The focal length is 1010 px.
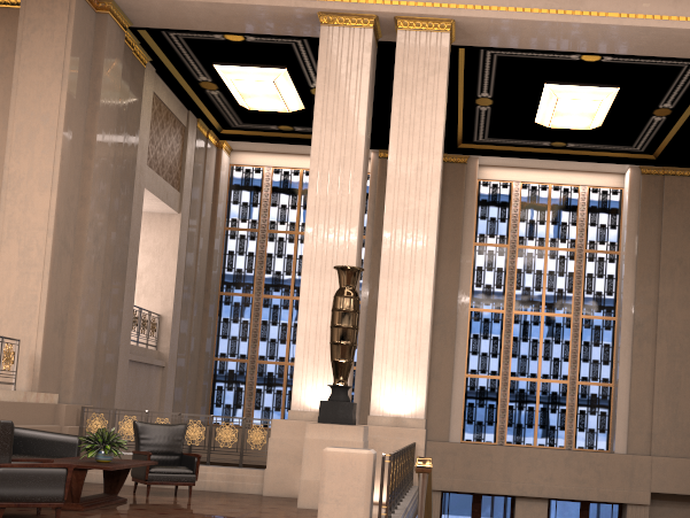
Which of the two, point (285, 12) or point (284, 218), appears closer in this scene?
point (285, 12)

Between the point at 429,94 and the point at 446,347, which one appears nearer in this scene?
the point at 429,94

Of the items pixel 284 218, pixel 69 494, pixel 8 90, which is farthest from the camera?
pixel 284 218

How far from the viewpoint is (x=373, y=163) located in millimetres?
20389

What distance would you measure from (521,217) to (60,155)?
10258 millimetres

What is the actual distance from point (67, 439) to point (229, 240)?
1015cm

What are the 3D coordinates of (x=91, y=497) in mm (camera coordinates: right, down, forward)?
(-2510, 2374, 10121)

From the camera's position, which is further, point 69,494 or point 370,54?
point 370,54

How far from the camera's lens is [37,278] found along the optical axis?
42.3 ft

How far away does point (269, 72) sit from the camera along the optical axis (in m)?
16.5

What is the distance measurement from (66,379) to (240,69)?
5.91 m

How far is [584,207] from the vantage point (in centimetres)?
2035

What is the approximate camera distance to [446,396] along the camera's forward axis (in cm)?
1945

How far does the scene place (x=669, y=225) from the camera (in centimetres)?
1948

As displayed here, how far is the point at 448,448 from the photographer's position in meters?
18.9

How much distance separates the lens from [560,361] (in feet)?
65.4

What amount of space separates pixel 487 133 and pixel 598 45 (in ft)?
17.2

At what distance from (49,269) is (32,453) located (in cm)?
262

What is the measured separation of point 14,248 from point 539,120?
9127 mm

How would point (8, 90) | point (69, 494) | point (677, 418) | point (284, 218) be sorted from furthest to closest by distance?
point (284, 218) → point (677, 418) → point (8, 90) → point (69, 494)

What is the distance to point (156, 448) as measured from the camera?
12.0 metres

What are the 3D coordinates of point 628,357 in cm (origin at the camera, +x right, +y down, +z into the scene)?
(551, 191, 1923)

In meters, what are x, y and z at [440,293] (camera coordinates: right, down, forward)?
(1.87, 0.68, 19.79)
